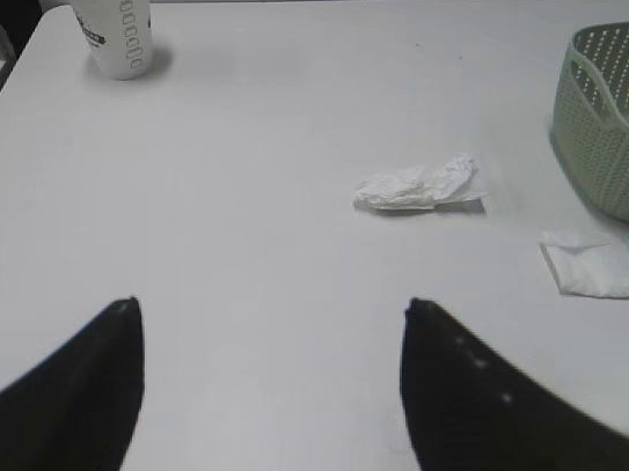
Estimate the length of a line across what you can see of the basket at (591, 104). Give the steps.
Physical size ≈ 14.1 cm
Edges: (590, 28), (590, 198)
Apparent size = 198 - 28 = 170 px
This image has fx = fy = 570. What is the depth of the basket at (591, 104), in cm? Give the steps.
Distance from the camera = focal length × physical size / apparent size = 570 × 14.1 / 170 = 47.3 cm
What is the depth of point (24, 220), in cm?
45.9
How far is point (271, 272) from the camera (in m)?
0.42
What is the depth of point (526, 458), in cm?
6.7
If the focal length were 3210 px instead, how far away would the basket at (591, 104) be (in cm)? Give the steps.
Distance from the camera = focal length × physical size / apparent size = 3210 × 14.1 / 170 = 266.2 cm
